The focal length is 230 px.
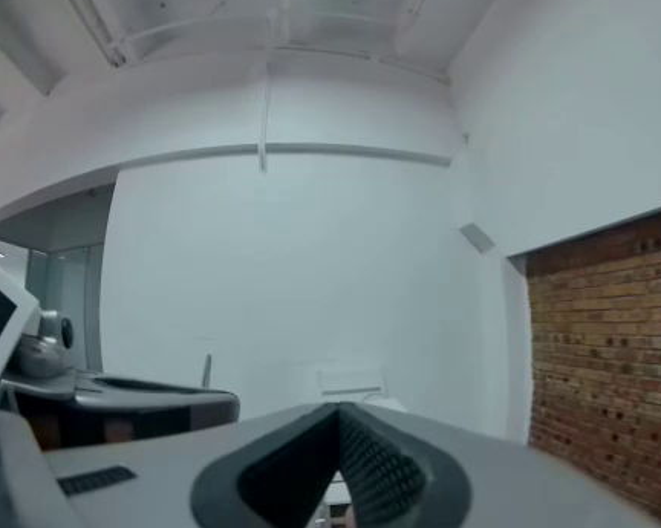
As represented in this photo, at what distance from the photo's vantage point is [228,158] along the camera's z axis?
1279 mm

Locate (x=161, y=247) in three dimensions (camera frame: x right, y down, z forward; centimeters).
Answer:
(-94.1, -10.8, 114.1)

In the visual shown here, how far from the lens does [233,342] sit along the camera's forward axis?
1.084m

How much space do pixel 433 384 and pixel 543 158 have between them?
4.444 ft

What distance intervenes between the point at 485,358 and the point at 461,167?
48.36 inches

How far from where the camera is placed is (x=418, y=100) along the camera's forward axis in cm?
147.1

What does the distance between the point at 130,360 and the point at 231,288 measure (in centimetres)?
73.5

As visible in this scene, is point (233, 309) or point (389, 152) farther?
point (389, 152)

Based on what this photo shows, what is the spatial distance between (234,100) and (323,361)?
5.560ft

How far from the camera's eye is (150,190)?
3.936ft

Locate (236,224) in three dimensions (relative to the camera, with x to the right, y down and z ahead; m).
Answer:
(-0.507, -0.219, 1.206)

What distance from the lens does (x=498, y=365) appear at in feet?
3.608

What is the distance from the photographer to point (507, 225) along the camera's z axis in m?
1.138

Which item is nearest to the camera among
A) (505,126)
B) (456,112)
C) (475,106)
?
(505,126)

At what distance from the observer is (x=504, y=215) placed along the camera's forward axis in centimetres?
115.7

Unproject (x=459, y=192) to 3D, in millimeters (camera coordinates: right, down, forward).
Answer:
(818, -473, 1335)

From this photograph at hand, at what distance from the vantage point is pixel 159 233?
1156 mm

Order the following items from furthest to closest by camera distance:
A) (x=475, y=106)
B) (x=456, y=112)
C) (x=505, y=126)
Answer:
1. (x=456, y=112)
2. (x=475, y=106)
3. (x=505, y=126)

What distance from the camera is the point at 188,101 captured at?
1.288 metres

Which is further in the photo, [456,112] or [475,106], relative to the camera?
[456,112]

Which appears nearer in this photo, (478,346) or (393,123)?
(478,346)

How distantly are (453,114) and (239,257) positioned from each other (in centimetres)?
182.3

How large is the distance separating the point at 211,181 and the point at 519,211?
1.741 m
